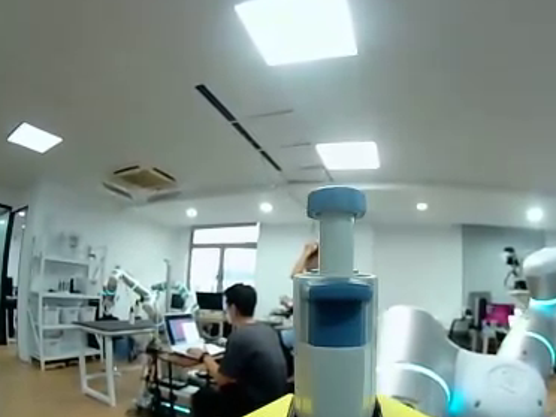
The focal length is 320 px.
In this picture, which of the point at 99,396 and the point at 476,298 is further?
the point at 476,298

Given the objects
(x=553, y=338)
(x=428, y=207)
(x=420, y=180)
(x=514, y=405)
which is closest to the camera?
(x=514, y=405)

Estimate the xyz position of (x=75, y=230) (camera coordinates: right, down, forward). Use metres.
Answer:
(-3.113, 0.147, 4.145)

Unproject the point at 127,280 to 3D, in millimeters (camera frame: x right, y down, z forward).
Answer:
(-1321, 545, 2491)

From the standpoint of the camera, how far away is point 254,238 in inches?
234.91

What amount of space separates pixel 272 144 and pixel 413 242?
3205 millimetres

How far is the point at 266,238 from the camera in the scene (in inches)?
231.57

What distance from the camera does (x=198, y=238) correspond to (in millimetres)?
6366

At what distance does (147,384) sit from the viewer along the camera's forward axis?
2.540 meters

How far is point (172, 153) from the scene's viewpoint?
3418mm

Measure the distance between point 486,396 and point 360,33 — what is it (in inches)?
77.15

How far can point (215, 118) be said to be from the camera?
2750 millimetres

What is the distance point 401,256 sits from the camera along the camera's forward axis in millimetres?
5015

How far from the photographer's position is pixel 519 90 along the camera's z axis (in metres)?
1.726

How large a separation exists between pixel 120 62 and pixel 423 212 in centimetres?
446.9

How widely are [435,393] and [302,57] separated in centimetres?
199.2

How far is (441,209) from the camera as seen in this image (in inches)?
171.23

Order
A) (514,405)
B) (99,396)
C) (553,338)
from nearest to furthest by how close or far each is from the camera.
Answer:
(514,405) < (553,338) < (99,396)

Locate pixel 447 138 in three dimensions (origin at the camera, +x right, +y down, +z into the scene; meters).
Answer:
(1.536, -0.733, 2.640)

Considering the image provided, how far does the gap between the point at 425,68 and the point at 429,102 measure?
1.381 ft

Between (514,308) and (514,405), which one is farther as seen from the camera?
(514,308)

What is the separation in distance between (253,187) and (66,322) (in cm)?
324.2

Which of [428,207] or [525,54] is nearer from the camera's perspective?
[525,54]
